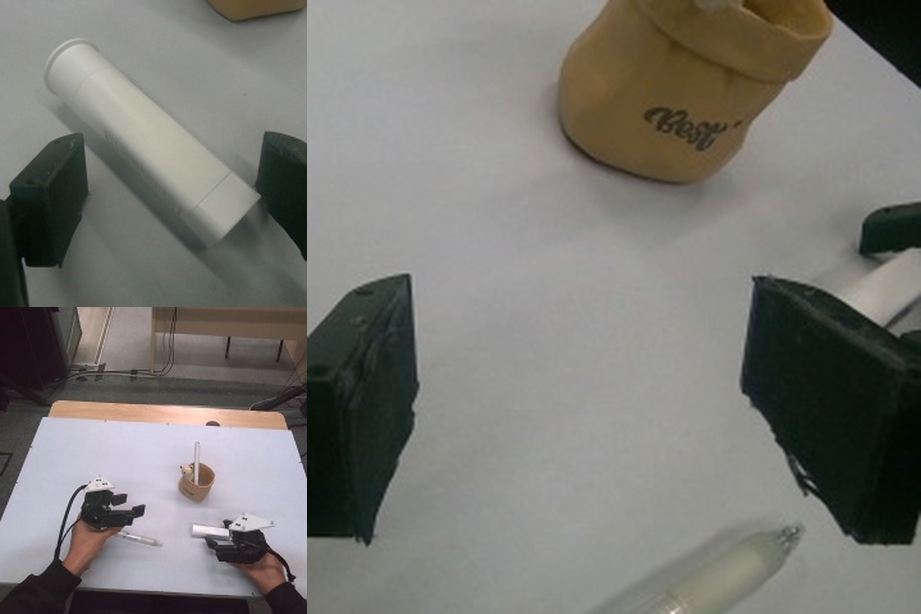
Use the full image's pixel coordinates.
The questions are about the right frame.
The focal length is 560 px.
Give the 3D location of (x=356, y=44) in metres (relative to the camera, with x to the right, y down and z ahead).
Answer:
(-0.104, -0.107, 0.212)

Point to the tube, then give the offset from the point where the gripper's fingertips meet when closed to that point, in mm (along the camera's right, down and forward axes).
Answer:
[891, 284], offset (122, -11, 141)

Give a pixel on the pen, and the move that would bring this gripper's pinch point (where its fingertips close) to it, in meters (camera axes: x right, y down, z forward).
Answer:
(712, 576), offset (0.034, 0.070, 0.042)

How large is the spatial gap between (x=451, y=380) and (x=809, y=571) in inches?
4.84

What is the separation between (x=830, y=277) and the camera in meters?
0.274

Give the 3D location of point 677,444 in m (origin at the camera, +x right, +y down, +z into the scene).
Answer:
(0.019, 0.043, 0.181)

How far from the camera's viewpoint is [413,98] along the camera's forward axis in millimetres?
210

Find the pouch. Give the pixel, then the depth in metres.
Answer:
(682, 82), 0.207 metres

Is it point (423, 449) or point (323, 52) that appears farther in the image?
point (323, 52)

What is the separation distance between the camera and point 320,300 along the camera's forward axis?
0.484 ft

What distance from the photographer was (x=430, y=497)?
0.442 feet

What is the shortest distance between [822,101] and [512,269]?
0.287 m

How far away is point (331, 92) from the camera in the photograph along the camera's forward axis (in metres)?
0.191

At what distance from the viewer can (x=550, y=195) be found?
8.53 inches

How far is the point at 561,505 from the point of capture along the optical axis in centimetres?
15.1

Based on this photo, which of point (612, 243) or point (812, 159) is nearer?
point (612, 243)

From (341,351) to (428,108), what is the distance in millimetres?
169

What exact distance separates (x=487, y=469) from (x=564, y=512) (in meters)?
0.024

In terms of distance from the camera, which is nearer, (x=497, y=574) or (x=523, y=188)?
(x=497, y=574)

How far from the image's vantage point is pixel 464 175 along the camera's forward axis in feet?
0.658
